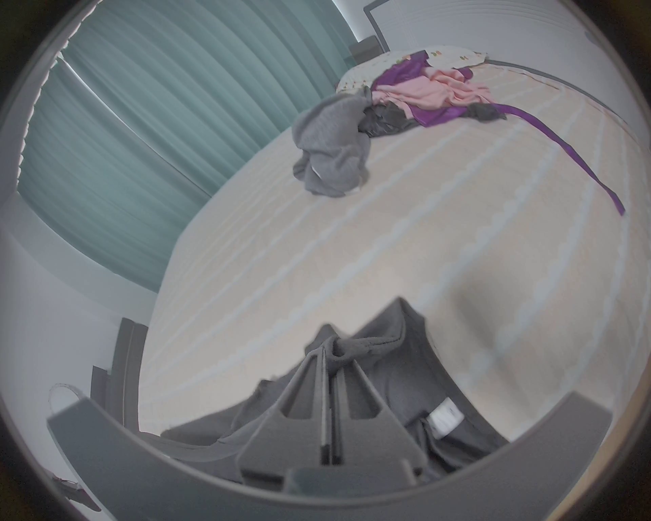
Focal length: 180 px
### Please compare the surface at (467, 341) and the surface at (307, 323) and say which is nearer to the camera.
The surface at (467, 341).

### From where this photo was taken, how far away is the surface at (406, 345)? Round it. Spell it out.
Thirteen centimetres.

### Are the camera and the surface at (251, 195) separated by more than 100 centimetres? (Y/N)
N.

### Compute the depth difference, the surface at (230, 309) minus the surface at (266, 370). Round it. Spell it out.
Ten centimetres.

### distance camera the surface at (249, 349)
Round it. Spell it out.
Twenty-three centimetres.

